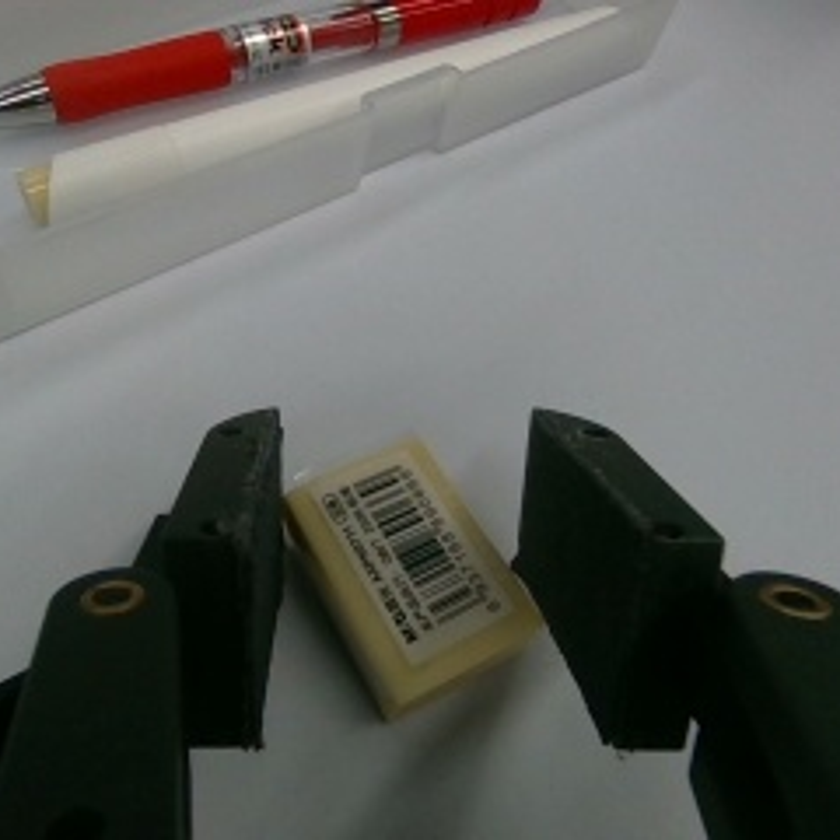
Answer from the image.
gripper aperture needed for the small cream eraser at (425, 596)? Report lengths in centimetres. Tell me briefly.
Close to 2.4 cm.
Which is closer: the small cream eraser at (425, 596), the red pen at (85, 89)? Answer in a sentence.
I'd say the small cream eraser.
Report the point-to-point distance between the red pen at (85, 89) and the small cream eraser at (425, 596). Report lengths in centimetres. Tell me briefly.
About 12.4 cm.
